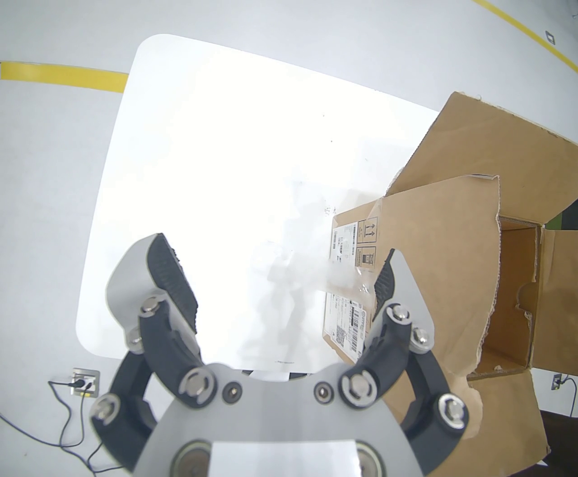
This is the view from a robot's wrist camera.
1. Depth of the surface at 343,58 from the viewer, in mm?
1133 millimetres.
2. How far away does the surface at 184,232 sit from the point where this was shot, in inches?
14.8 inches.
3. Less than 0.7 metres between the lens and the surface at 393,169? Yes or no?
Yes.
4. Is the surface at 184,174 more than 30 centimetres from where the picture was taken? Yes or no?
Yes.
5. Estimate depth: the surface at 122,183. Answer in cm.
36.0 centimetres.
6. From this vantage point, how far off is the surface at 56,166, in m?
0.863 metres.
